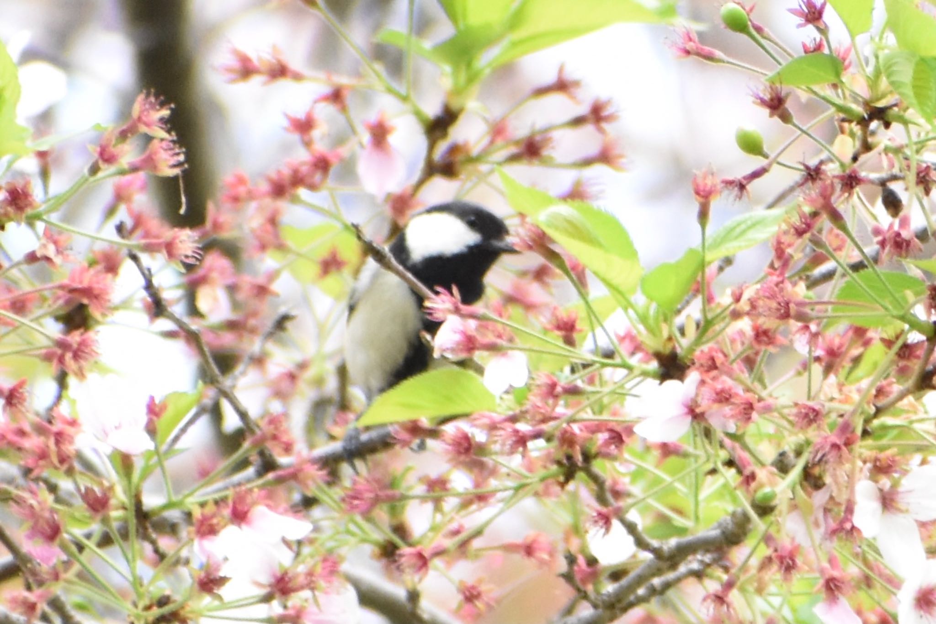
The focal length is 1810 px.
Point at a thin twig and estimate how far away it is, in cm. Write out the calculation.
Pixel: (202, 352)
Edges: (116, 228), (275, 468)
Span in the image = √((275 − 116)² + (468 − 228)²) = 288 px
Actual span ≈ 8.1 cm
Distance = focal length × actual span ÷ span in the image = 1810 × 8.1 ÷ 288 = 50.9 cm
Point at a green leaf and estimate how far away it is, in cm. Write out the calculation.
Pixel: (431, 397)
Edges: (358, 421), (486, 388)
Span in the image = √((486 − 358)² + (421 − 388)²) = 132 px
Actual span ≈ 3.4 cm
Distance = focal length × actual span ÷ span in the image = 1810 × 3.4 ÷ 132 = 46.6 cm
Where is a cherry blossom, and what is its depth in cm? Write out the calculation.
Pixel: (254, 545)
Edges: (204, 558), (311, 526)
Span in the image = √((311 − 204)² + (558 − 526)²) = 112 px
Actual span ≈ 2.9 cm
Distance = focal length × actual span ÷ span in the image = 1810 × 2.9 ÷ 112 = 46.9 cm
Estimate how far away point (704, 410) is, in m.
0.439
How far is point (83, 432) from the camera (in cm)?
47.7
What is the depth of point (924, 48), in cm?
42.0
